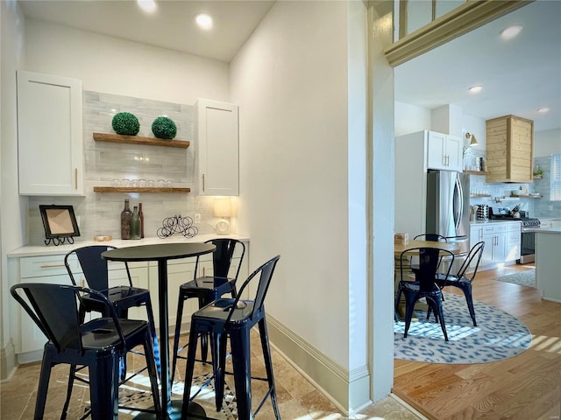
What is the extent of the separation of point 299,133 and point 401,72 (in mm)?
2527

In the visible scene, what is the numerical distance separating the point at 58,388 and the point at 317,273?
2.02 meters

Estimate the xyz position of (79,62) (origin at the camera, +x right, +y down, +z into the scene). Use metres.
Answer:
(-2.12, -1.55, 3.12)

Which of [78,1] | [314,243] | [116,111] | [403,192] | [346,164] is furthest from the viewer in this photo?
[403,192]

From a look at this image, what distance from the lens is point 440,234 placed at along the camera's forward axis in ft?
14.9

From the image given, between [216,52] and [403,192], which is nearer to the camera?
[216,52]

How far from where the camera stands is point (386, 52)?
1857 millimetres

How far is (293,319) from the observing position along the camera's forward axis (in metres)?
2.44

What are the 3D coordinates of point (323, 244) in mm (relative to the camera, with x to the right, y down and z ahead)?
(296, 241, 2061)

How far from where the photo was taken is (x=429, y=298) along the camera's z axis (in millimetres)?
2906

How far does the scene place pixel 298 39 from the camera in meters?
2.32

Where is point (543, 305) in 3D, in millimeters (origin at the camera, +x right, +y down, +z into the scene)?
(3340, 1217, 3754)

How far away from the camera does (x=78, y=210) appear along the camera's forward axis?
10.2 feet

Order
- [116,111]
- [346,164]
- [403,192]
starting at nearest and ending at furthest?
[346,164] < [116,111] < [403,192]

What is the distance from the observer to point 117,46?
10.7 feet

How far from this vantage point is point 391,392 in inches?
77.9

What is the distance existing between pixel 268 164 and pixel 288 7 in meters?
1.31

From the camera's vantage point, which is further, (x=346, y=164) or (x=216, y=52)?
(x=216, y=52)

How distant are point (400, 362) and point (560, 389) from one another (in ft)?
3.31

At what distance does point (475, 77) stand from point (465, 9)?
3.38 meters

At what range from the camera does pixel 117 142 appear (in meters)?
3.20

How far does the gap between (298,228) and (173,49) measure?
8.98 ft

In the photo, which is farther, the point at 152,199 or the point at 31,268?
the point at 152,199
